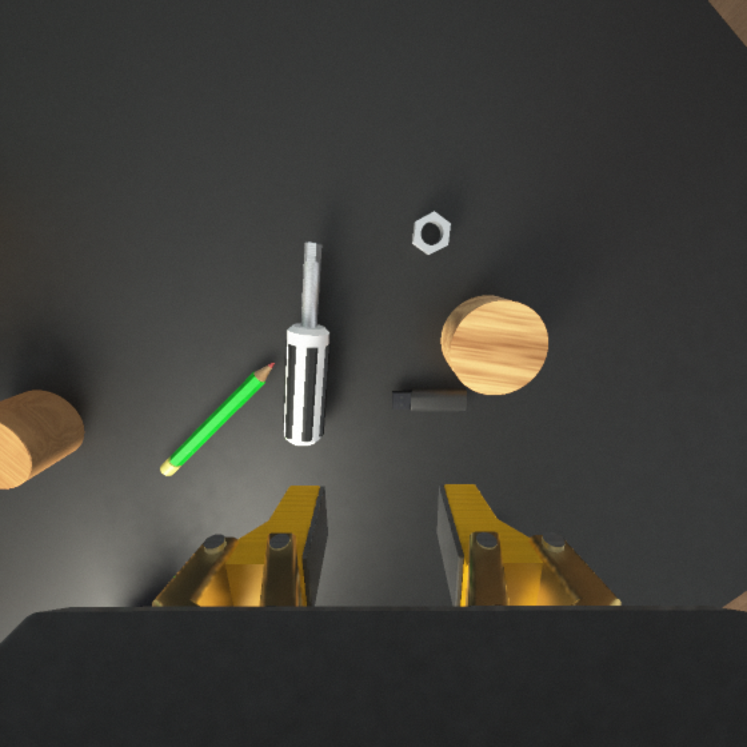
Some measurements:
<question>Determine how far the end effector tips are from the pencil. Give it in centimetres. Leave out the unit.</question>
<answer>16.4</answer>
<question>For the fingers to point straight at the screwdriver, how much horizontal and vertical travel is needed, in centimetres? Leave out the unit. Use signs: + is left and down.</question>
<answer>(4.2, -1.8)</answer>
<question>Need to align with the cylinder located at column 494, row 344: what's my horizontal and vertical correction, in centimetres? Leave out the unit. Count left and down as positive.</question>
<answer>(-6.3, -2.9)</answer>
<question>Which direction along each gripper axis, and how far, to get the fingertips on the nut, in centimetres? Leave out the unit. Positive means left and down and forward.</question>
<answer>(-3.4, -9.1, 12.0)</answer>
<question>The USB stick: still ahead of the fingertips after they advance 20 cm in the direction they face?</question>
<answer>nope</answer>
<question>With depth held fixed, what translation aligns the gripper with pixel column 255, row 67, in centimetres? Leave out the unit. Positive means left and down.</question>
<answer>(6.5, -16.9)</answer>
